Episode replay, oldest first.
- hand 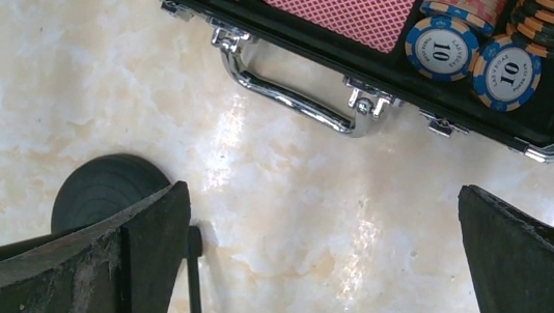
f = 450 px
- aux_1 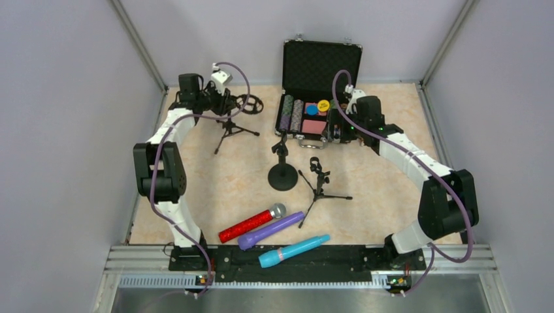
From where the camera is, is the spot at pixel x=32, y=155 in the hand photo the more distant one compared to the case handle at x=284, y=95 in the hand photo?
Yes
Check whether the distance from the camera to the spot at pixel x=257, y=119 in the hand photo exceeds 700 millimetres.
No
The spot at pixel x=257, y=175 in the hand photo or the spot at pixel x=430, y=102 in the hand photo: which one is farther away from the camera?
The spot at pixel x=257, y=175 in the hand photo
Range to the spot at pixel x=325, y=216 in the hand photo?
288 millimetres
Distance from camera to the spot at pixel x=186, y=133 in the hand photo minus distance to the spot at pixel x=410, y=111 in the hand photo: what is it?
65 millimetres
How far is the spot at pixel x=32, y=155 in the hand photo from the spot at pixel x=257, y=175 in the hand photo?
201 millimetres
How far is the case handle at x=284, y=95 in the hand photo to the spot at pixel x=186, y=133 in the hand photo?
84 millimetres
